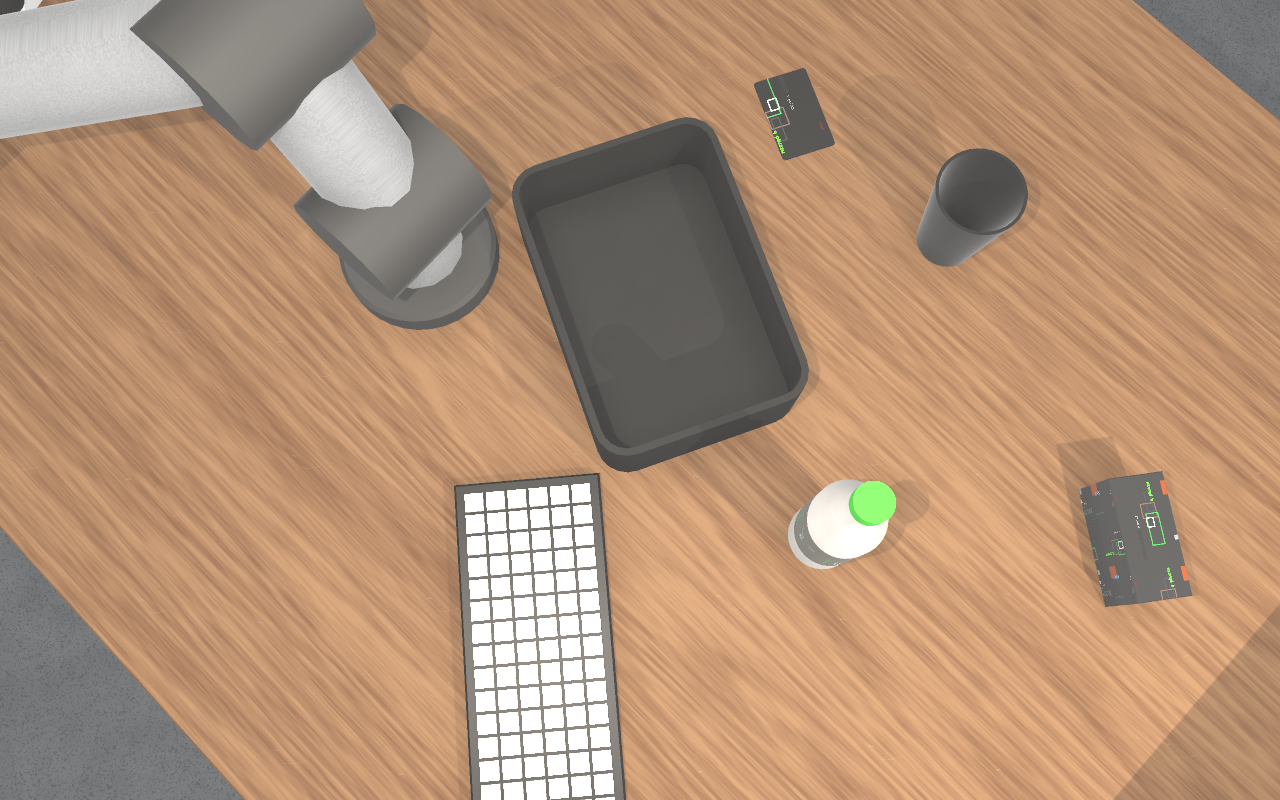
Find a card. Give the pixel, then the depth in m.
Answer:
(794,114), 1.109 m

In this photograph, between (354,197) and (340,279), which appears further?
(340,279)

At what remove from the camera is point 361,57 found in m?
1.121

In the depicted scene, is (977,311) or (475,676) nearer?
(475,676)

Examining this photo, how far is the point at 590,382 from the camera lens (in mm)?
1048

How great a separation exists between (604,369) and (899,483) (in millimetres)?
287

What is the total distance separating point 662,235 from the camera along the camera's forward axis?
107.9cm

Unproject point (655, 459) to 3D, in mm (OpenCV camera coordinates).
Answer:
(14, 53, 1008)

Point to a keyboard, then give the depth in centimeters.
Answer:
(538, 641), 98.6 centimeters

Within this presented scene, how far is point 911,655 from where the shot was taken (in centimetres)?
99.9

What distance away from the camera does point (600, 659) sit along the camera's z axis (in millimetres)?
981

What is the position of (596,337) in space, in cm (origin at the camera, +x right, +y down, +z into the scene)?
(-4.0, -5.8, 105.7)

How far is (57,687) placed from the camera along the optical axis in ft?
6.030

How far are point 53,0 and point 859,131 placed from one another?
0.807 meters

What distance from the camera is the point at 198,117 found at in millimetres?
1106

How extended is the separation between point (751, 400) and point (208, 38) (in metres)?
0.544

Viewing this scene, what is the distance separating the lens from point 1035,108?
3.652 ft

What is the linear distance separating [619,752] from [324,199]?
51.6 cm
